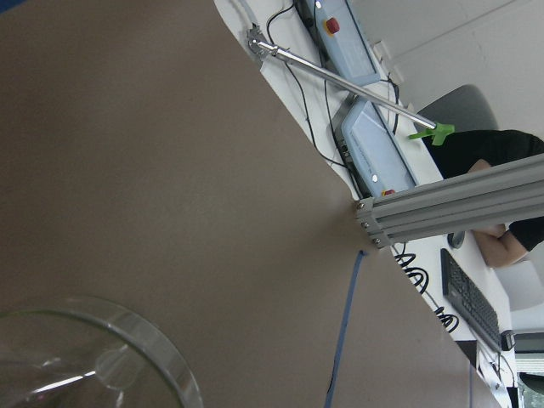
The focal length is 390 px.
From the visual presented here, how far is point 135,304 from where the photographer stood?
25.5cm

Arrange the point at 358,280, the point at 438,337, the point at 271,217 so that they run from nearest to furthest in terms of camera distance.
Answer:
1. the point at 271,217
2. the point at 358,280
3. the point at 438,337

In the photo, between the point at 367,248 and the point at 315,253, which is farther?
the point at 367,248

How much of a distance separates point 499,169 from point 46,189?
17.22 inches

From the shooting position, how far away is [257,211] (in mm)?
351

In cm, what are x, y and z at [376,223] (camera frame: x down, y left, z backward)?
(2.2, -12.5, -47.5)

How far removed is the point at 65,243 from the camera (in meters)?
0.234

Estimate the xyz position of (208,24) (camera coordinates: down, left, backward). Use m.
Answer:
(-0.167, 0.058, -0.362)

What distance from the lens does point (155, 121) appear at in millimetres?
299

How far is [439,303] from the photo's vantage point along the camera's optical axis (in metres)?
0.846

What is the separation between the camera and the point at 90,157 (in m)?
0.256

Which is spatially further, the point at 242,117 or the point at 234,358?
the point at 242,117

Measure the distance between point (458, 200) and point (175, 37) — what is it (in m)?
0.345

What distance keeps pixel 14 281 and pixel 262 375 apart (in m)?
0.192

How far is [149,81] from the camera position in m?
0.303

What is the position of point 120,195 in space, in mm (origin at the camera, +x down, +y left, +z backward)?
(-7, 102, -264)

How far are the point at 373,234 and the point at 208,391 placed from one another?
0.279m

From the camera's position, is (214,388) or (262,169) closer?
(214,388)

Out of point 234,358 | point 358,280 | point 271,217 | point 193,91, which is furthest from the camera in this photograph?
point 358,280

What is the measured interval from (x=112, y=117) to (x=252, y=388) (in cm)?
22.7

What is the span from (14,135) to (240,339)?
0.681 ft

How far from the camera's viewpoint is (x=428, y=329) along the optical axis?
53.2 centimetres

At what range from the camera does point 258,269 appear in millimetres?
337
